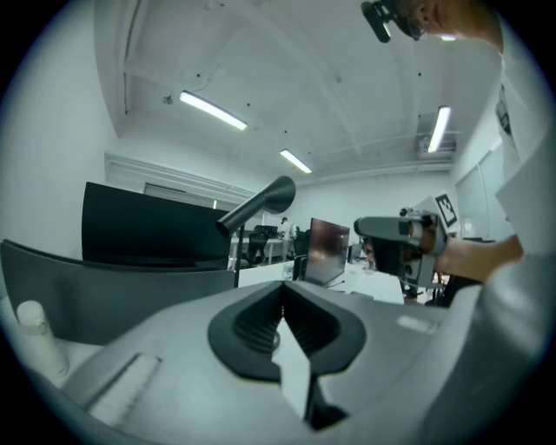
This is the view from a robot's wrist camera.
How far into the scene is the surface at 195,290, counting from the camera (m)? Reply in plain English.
The depth of the surface at 195,290 is 0.334 m.
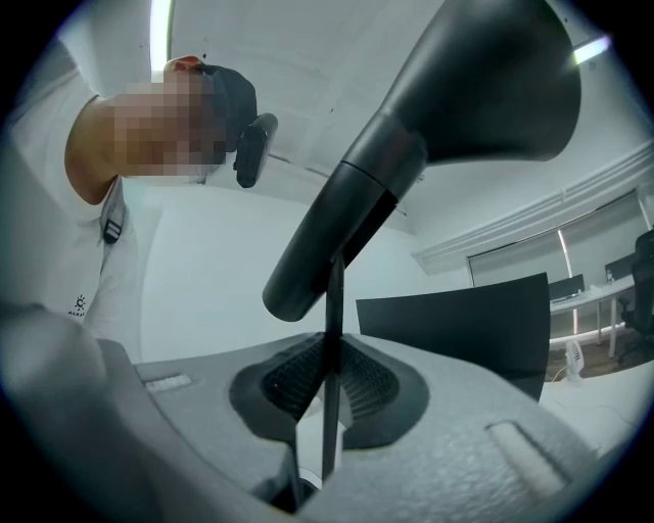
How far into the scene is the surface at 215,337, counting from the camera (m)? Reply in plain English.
The depth of the surface at 215,337 is 1.154 m.
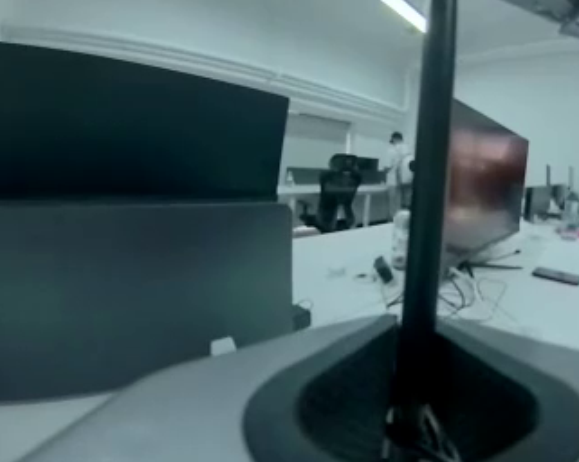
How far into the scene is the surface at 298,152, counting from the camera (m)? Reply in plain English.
The depth of the surface at 298,152 is 4.108 m.
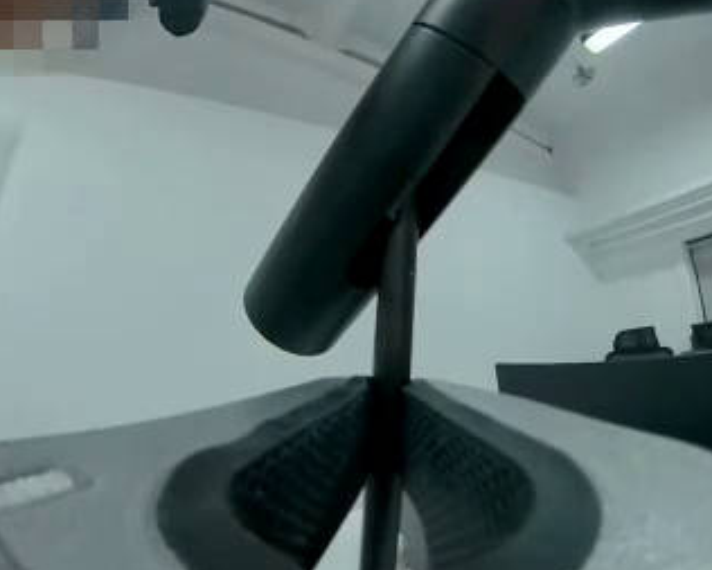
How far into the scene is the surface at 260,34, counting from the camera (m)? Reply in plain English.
The depth of the surface at 260,34 is 2.016 m.
